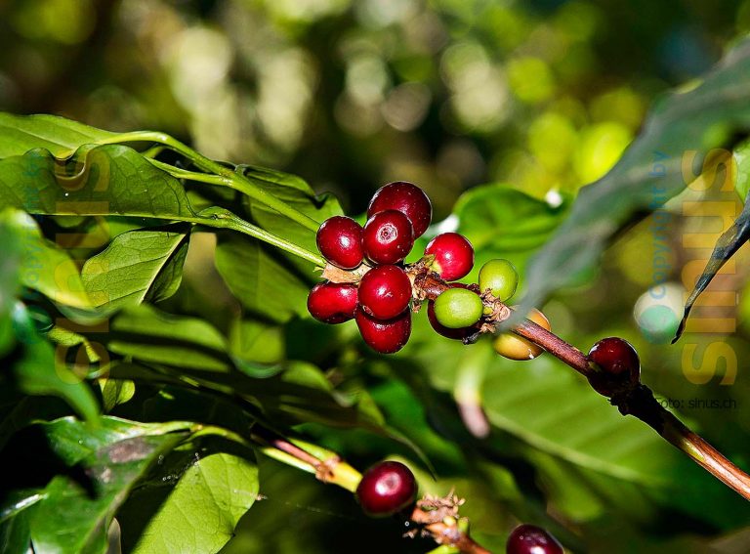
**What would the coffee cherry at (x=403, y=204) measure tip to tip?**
Physically, the coffee cherry at (x=403, y=204) is about 1.6 cm in length.

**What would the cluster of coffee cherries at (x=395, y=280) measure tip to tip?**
Physically, the cluster of coffee cherries at (x=395, y=280) is about 6.0 cm in length.

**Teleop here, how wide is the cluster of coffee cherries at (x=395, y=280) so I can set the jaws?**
The cluster of coffee cherries at (x=395, y=280) has a width of 3.9 cm.

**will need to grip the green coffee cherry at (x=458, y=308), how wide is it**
The real-world width of the green coffee cherry at (x=458, y=308) is close to 1.1 cm.

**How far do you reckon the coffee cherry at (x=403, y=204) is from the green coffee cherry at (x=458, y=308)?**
The green coffee cherry at (x=458, y=308) lies at a distance from the coffee cherry at (x=403, y=204) of about 4.1 cm.

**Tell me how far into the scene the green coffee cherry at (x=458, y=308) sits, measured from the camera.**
The green coffee cherry at (x=458, y=308) is at a depth of 27.0 cm.

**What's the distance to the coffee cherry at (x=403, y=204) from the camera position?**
The coffee cherry at (x=403, y=204) appears at a camera distance of 30.0 cm.

